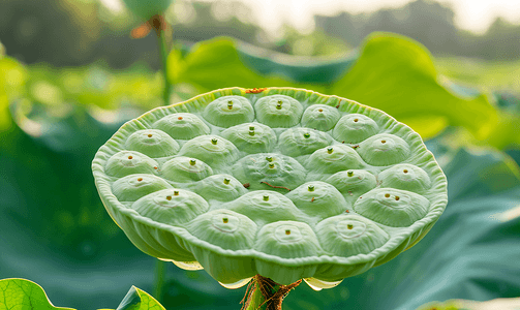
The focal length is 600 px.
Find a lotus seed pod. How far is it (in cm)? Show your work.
Location: (269, 184)
Opposite edges: (95, 178), (446, 193)
Span in pixels = √((446 - 95)² + (193 - 178)²) = 351 px
Actual span ≈ 11.0 cm
Distance = focal length · actual span / span in pixels = 600 · 11.0 / 351 = 18.8 cm
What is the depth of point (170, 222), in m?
0.175
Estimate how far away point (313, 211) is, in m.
0.183
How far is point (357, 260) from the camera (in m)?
0.169
